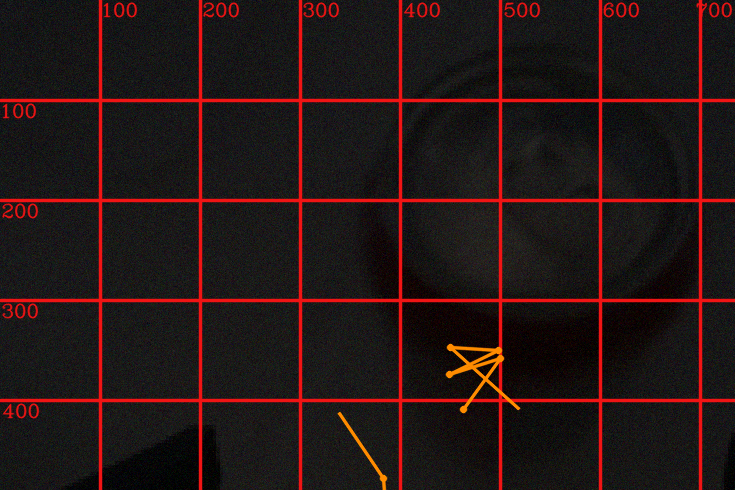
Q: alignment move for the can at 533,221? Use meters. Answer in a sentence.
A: Centering the claw on the can at 533,221 means moving it 0.015 metres right and 0.032 metres up.
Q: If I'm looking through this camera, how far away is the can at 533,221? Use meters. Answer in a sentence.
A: The can at 533,221 lies at roughly 0.123 metres from the camera.
